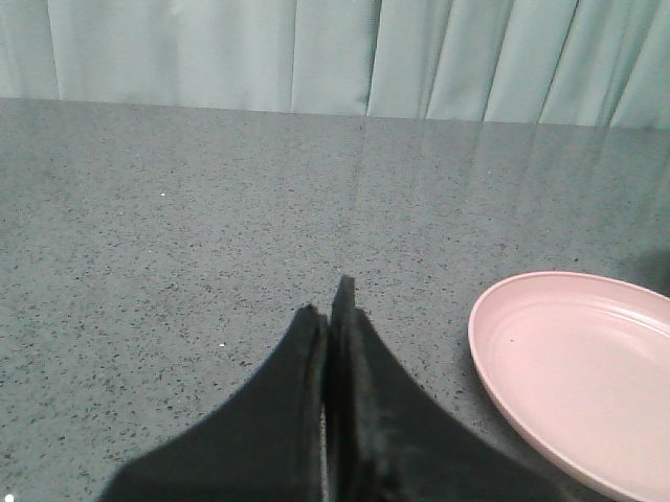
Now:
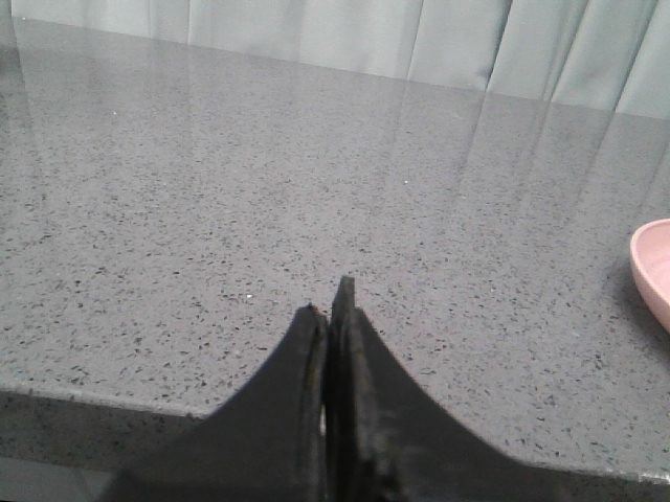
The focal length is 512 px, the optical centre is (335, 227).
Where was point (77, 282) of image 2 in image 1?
out of view
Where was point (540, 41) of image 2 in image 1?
[409, 64]
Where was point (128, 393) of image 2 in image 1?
out of view
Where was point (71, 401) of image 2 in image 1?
out of view
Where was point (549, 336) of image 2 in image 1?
hidden
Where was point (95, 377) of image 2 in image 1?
out of view
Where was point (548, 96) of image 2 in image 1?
[423, 114]
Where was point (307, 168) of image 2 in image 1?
[191, 262]
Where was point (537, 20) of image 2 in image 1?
[403, 45]
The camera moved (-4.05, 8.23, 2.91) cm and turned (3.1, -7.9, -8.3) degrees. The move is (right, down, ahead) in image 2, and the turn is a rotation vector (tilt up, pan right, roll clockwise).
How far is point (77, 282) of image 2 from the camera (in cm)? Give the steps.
Match in image 1: out of view, so can't triangulate
Depth ~ 23.3 cm
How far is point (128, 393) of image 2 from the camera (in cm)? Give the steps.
Match in image 1: out of view, so can't triangulate
Depth ~ 18.4 cm
